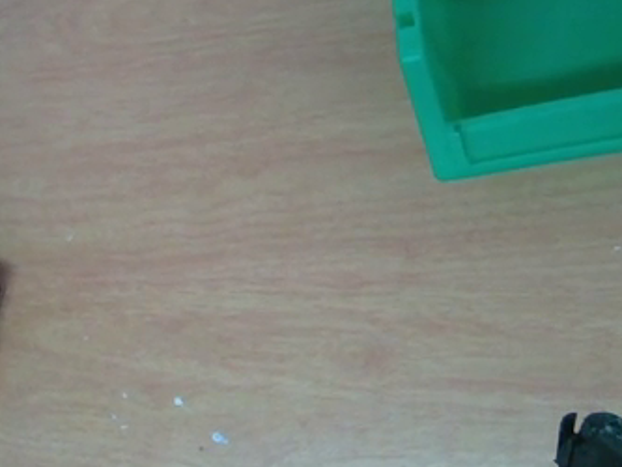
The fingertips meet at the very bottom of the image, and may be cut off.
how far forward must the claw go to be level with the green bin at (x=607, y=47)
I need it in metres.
0.257 m.

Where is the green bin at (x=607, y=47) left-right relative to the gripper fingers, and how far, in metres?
Right 0.175 m.

